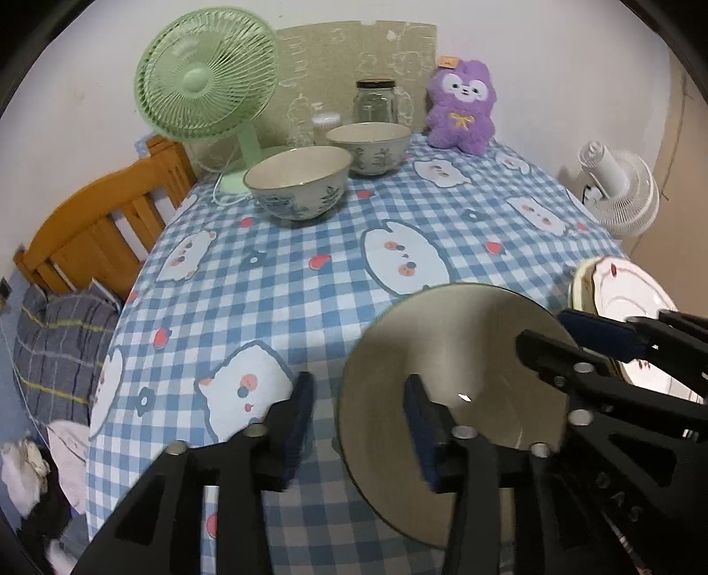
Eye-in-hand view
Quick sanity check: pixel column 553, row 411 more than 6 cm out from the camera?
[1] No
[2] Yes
[2] Yes
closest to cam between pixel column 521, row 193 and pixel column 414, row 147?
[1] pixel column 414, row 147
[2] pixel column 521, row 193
[2] pixel column 521, row 193
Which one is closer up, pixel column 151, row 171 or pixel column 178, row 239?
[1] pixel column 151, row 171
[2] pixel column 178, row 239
[2] pixel column 178, row 239
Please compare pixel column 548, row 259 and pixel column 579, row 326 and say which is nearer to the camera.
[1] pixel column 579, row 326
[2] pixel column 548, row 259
[1] pixel column 579, row 326
